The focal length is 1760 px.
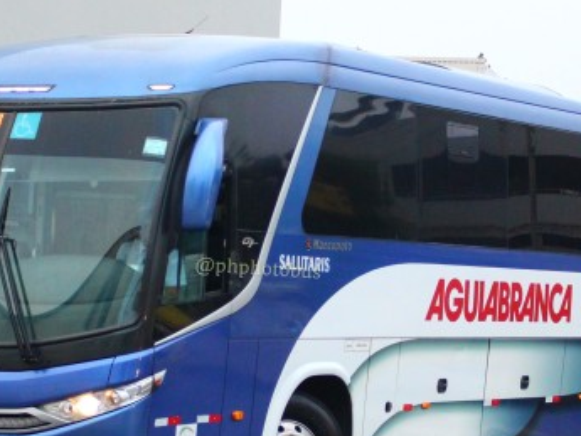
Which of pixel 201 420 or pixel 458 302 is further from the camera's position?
pixel 458 302

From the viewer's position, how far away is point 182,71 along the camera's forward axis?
466 inches

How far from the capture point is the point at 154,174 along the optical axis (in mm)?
11457

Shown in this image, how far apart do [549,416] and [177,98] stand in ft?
19.4

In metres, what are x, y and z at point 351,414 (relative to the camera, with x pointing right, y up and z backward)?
(0.46, -1.48, -13.20)

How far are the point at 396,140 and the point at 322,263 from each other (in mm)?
1428

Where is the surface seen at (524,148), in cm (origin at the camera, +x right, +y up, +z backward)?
(208, 61, -1563)

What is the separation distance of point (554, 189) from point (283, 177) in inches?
171

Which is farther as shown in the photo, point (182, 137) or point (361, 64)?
point (361, 64)

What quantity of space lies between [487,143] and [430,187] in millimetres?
1134

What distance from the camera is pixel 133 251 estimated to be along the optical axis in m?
11.3

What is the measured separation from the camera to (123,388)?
11059 millimetres

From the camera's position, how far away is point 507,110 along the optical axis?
15.4 meters

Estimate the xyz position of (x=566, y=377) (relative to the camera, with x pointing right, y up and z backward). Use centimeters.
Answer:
(255, -148, -1622)

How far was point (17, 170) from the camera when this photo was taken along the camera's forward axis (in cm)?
1160

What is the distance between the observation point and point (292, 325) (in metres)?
12.6

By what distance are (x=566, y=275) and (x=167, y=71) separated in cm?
565

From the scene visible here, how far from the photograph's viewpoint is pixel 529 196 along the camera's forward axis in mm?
15573

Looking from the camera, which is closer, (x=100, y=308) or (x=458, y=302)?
(x=100, y=308)

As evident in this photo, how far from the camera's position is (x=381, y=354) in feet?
44.6

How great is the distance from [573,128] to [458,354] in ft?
9.95

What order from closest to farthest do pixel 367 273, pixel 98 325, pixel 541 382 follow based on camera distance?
pixel 98 325 < pixel 367 273 < pixel 541 382

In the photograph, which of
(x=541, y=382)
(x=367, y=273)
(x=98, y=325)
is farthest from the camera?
(x=541, y=382)
